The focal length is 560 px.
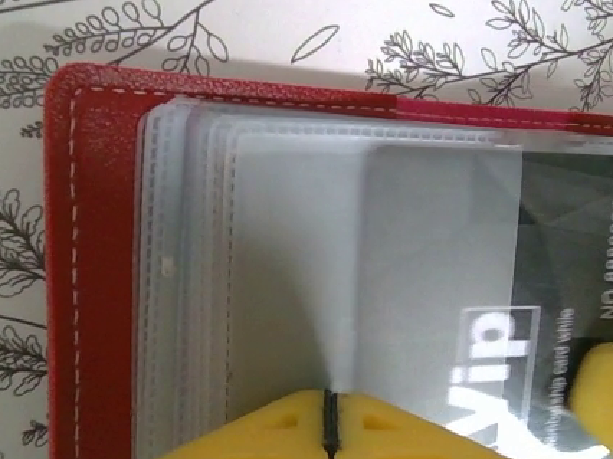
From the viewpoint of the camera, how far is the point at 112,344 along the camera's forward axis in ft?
0.279

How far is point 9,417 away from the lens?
8.7 centimetres

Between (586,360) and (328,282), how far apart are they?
5.5 cm

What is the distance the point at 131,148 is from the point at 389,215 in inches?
1.61

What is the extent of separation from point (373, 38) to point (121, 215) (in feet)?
0.181

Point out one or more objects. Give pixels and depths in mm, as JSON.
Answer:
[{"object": "dark grey card", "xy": [544, 230], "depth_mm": 99}]

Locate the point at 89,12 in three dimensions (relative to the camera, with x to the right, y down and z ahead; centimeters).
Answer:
(-3.2, -3.2, 8.3)

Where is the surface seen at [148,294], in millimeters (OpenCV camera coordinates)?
(-23, 10, 84)

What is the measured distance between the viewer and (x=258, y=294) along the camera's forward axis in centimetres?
8.6

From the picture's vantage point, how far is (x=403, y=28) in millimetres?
105

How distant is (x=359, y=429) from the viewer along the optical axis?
77mm

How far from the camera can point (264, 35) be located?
94 mm

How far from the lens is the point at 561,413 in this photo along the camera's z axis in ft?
0.355

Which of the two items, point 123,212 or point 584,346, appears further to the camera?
point 584,346

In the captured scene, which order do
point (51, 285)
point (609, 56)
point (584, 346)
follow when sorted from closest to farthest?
point (51, 285)
point (584, 346)
point (609, 56)

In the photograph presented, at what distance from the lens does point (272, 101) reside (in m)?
0.094

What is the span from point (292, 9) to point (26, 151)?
49 millimetres

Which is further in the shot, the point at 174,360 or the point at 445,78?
the point at 445,78
